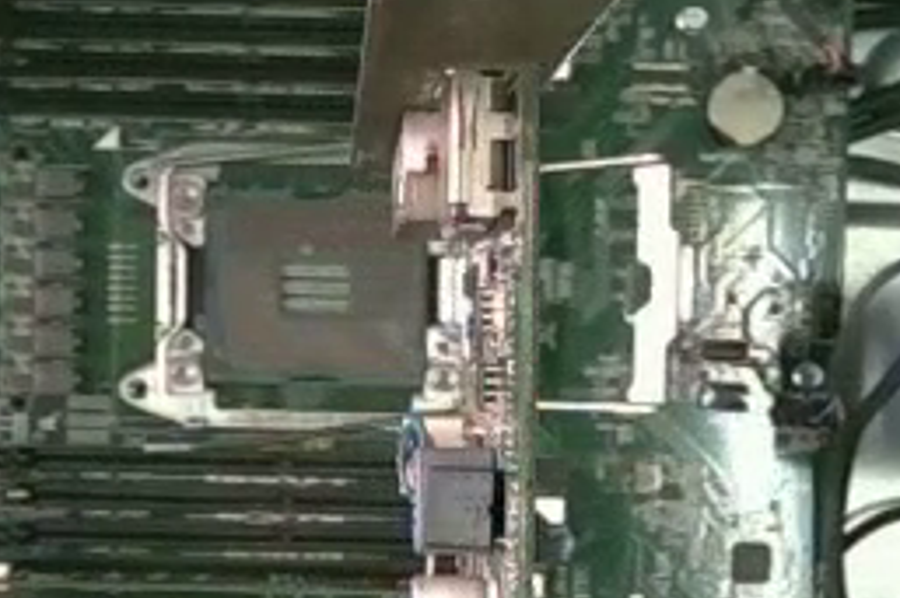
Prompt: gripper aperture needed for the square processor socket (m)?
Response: 0.060 m

